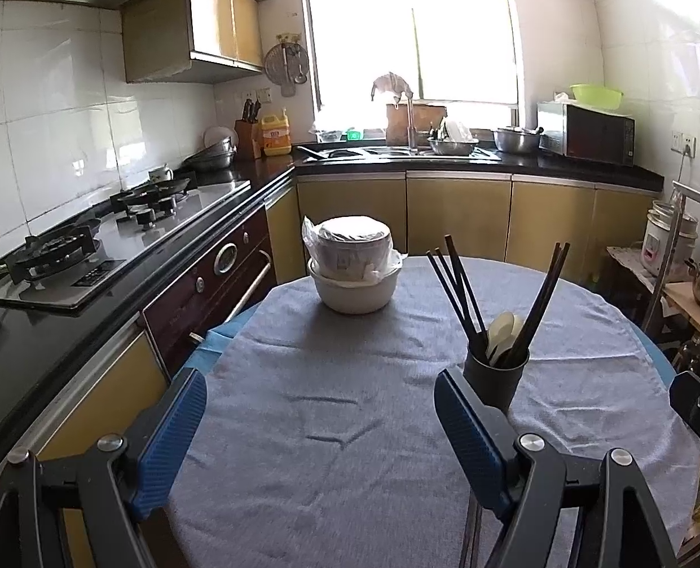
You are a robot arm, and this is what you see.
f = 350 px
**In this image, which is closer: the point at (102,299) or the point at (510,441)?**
point at (510,441)

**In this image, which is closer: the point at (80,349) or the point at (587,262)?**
point at (80,349)

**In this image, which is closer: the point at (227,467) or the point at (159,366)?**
point at (227,467)

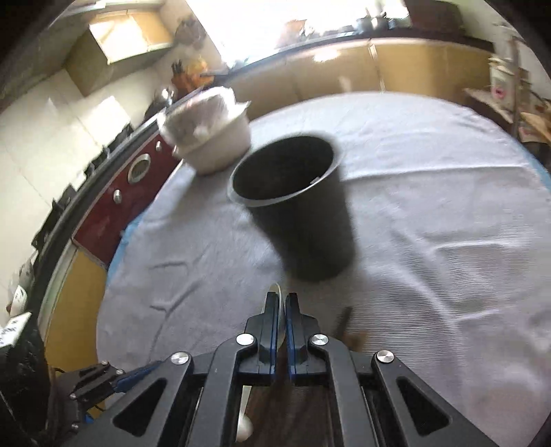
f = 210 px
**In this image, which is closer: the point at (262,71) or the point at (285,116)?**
point at (285,116)

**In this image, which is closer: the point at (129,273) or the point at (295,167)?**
point at (295,167)

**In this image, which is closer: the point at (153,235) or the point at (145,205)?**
point at (153,235)

